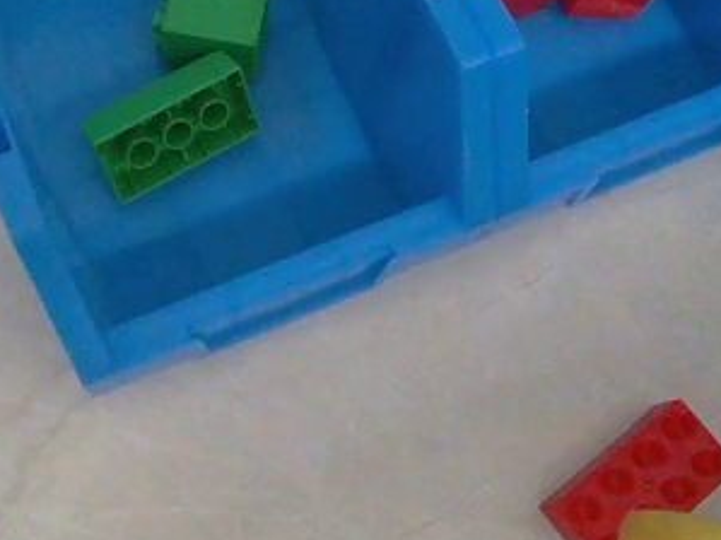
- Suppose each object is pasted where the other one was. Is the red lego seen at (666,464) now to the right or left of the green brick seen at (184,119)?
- left
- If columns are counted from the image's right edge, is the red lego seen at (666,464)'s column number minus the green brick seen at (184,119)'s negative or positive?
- negative
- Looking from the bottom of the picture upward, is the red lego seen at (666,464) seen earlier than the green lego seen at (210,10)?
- yes
